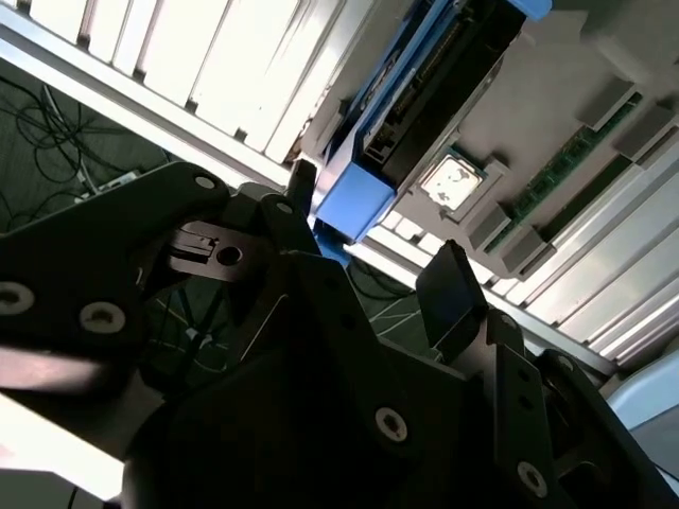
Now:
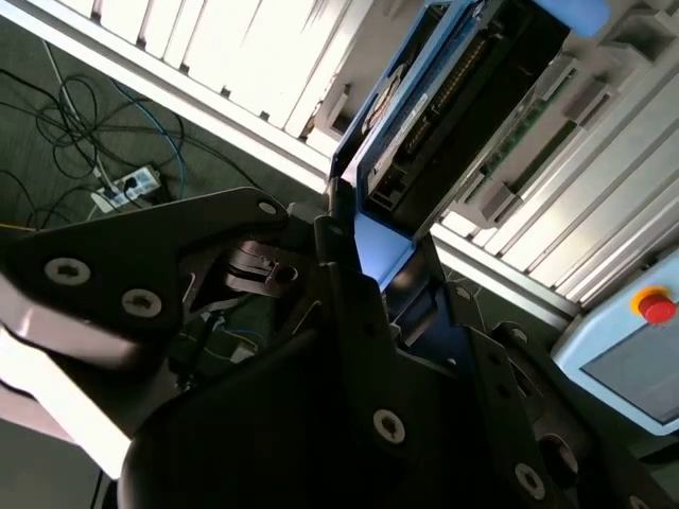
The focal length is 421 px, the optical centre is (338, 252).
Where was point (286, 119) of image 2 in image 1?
[268, 140]
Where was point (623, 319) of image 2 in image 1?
[669, 386]
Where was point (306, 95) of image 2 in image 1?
[292, 111]
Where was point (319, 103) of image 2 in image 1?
[308, 121]
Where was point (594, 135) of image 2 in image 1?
[649, 170]
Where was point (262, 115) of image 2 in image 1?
[238, 134]
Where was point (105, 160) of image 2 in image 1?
[90, 164]
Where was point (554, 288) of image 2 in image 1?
[586, 344]
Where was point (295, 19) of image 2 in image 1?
[278, 17]
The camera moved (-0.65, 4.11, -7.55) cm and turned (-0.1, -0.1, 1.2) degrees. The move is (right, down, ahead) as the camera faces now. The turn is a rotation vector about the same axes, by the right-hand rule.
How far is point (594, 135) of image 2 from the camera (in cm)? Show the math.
In image 1: (649, 170)
Lens distortion: small
With the camera's turn undone = (649, 170) rotated by (0.1, 0.1, -1.2) degrees = (648, 163)
Parallax in x = 648 - 594 = 54 px
Pixels from centre = 648 - 338 = 310 px
Depth = (focal length · move right - pixels from centre · move ahead) / parallax = (421 · (-0.65) - 310 · (-7.55)) / 54 = (-273.65 - (-2340.5)) / 54 = 2066.85 / 54 = 38.3 cm
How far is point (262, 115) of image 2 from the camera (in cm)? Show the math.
In image 1: (238, 134)
Lens distortion: small
With the camera's turn undone = (238, 134) rotated by (0.1, 0.1, -1.2) degrees = (236, 135)
Parallax in x = 236 - 262 = -26 px
Pixels from centre = 236 - 338 = -102 px
Depth = (focal length · move right - pixels from centre · move ahead) / parallax = (421 · (-0.65) - (-102) · (-7.55)) / (-26) = (-273.65 - 770.1) / (-26) = -1043.75 / (-26) = 40.1 cm
